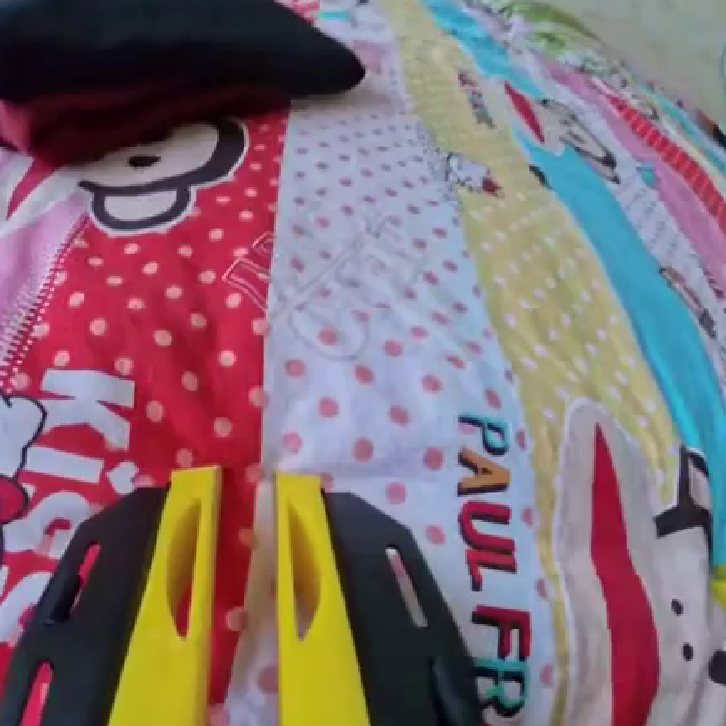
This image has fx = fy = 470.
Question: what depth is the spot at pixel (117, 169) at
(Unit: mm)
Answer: 265

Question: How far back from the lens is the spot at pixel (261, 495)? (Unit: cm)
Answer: 15.1

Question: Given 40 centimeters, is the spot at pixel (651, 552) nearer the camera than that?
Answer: yes

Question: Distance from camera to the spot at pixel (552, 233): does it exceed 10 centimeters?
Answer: yes

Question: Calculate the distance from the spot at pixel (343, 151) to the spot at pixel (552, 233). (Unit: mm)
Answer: 153

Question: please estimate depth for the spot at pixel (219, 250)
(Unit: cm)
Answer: 22.5

